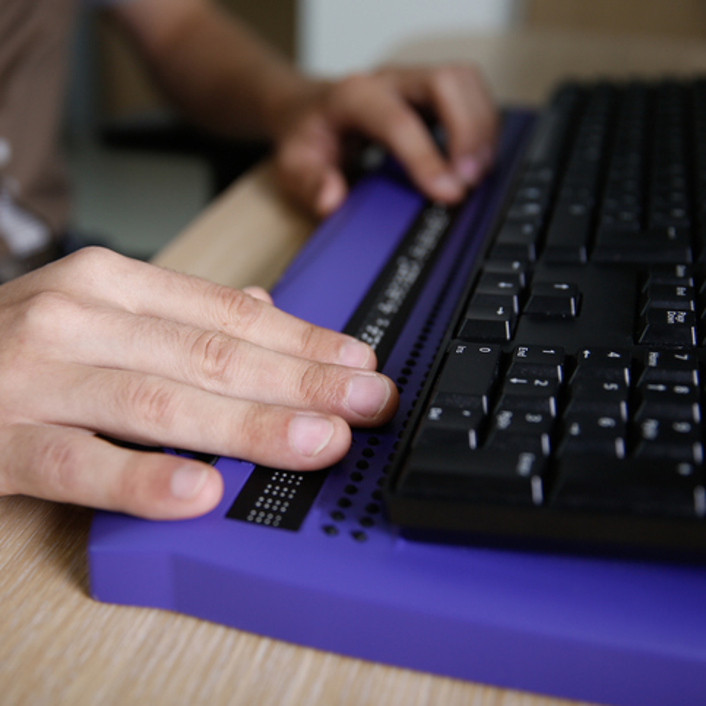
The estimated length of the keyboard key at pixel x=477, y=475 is 3.4 cm.
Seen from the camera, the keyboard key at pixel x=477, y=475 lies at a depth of 28.7 cm.
